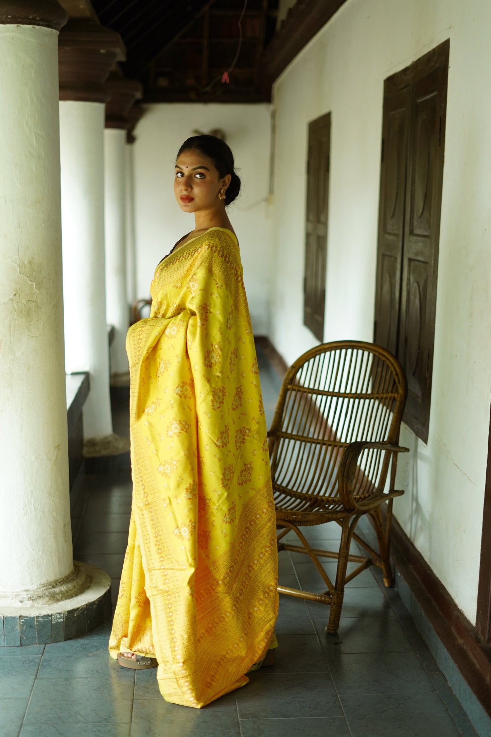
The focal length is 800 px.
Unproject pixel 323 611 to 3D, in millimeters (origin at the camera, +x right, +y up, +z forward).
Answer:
(332, -1024, 3359)

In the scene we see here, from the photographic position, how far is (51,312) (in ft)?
9.78

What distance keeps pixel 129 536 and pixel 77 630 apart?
0.58 metres

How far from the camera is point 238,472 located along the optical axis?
2.73 meters

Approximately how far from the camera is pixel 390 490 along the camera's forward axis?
341 cm

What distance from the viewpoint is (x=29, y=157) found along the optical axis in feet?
9.29

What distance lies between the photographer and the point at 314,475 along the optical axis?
3.54 meters

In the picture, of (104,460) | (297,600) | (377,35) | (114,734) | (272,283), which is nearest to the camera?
(114,734)

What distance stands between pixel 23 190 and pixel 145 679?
1.78 meters

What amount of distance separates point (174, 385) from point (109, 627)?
1.18m

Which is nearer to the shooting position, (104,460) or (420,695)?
(420,695)

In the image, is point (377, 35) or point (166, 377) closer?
point (166, 377)

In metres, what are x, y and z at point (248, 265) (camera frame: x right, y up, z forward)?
(0.04, 1.36, 10.46)

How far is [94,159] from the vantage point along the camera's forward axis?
16.6 feet

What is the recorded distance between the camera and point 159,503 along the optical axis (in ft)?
8.58

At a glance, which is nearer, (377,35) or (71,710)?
(71,710)

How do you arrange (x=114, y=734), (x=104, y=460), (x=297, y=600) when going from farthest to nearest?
(x=104, y=460) → (x=297, y=600) → (x=114, y=734)

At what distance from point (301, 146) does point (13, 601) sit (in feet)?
18.2

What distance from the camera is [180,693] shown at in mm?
2637

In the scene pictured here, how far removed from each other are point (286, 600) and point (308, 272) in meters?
3.97

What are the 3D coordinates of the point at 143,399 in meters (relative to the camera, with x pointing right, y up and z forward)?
(-0.34, -0.10, 2.66)

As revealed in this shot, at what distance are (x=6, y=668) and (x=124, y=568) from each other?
0.55 meters

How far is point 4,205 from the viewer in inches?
111
